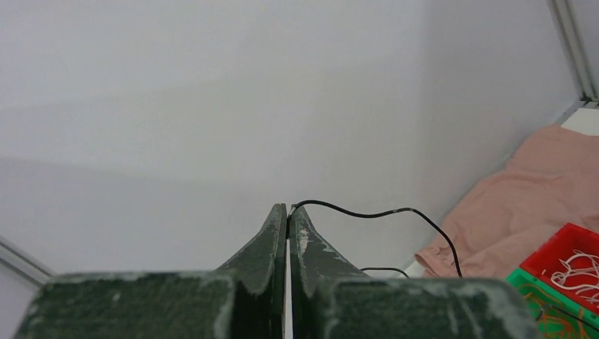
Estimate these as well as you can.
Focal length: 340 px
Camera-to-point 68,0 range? 50.5 centimetres.
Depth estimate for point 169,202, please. 63.7 centimetres.
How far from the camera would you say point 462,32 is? 74.1 centimetres.
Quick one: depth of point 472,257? 68.3 centimetres.
